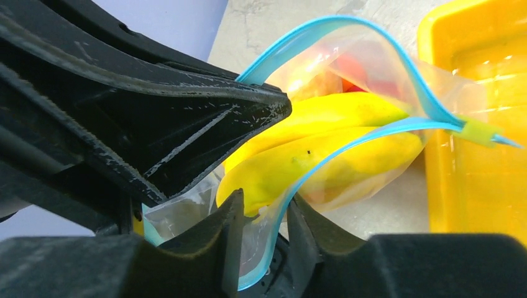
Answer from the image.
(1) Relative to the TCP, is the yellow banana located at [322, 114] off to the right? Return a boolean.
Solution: true
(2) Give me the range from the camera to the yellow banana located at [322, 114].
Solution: Depth: 0.159 m.
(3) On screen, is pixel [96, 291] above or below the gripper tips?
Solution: Pixel [96, 291] appears below the gripper tips in the frame.
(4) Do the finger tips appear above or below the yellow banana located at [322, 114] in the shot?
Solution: In the shot, the finger tips are below the yellow banana located at [322, 114].
